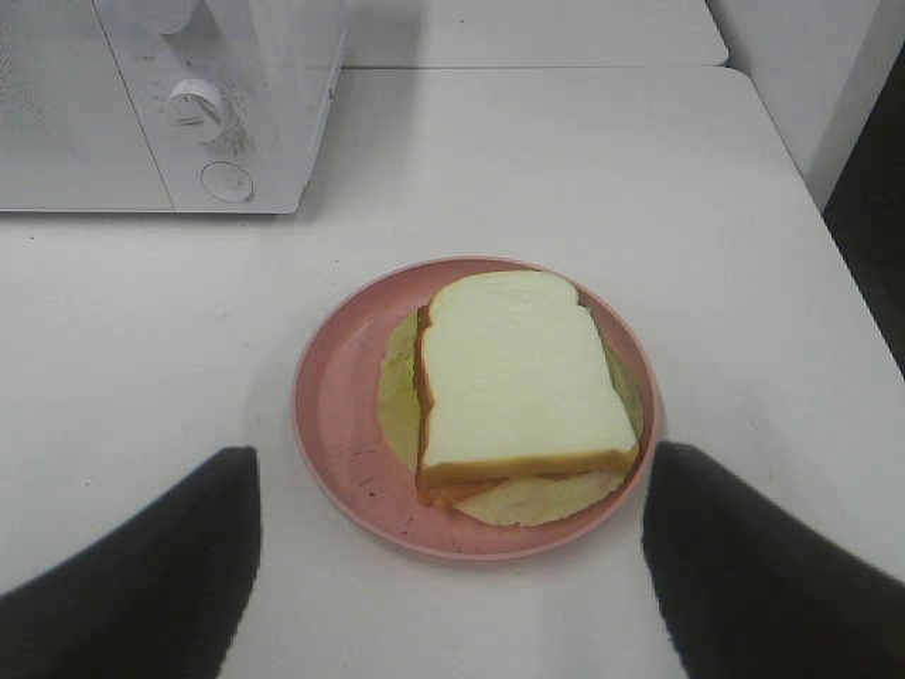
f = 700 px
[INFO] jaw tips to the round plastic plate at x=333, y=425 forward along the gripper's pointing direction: 26 centimeters
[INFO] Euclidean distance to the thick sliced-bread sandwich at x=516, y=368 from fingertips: 26 centimeters
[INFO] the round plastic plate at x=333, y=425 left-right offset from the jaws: 6 centimeters to the left
